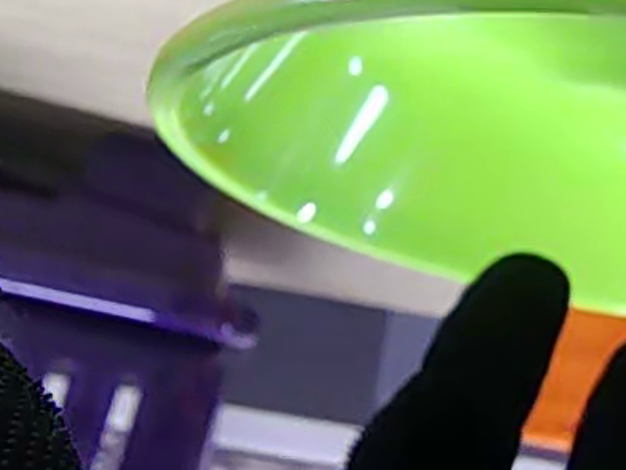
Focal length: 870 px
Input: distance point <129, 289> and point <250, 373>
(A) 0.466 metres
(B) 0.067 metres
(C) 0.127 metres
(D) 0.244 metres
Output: (A) 0.466 metres
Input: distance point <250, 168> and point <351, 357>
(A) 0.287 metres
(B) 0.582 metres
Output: (B) 0.582 metres
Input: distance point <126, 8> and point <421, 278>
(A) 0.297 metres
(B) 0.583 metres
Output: (A) 0.297 metres
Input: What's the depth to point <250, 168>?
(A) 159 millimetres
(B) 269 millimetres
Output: (A) 159 millimetres
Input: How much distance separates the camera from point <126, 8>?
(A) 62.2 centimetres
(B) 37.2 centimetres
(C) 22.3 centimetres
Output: (C) 22.3 centimetres
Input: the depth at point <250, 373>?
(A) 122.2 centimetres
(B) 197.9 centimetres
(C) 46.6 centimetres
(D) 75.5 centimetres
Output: (D) 75.5 centimetres
